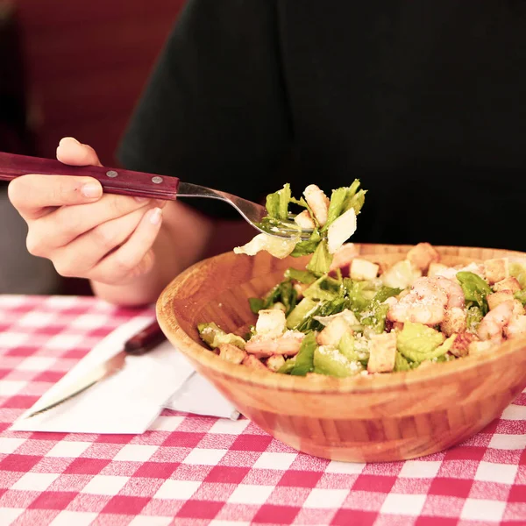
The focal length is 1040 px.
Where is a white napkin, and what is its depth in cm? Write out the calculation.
Position in the image: (128, 392)
Opposite edges: (12, 425), (205, 380)
Size in the image = sqrt((205 - 12)^2 + (425 - 380)^2) = 198 px
Actual size: about 13.7 cm
Distance from the camera = focal length * actual size / size in the image = 1040 * 13.7 / 198 = 72.0 cm
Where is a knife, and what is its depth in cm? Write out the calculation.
Position in the image: (108, 366)
Opposite edges: (25, 417), (160, 330)
Size in the image = sqrt((160 - 25)^2 + (417 - 330)^2) = 161 px
Actual size: about 11.8 cm
Distance from the camera = focal length * actual size / size in the image = 1040 * 11.8 / 161 = 76.2 cm
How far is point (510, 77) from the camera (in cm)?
90.3
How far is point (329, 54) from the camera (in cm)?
97.1
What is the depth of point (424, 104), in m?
0.943
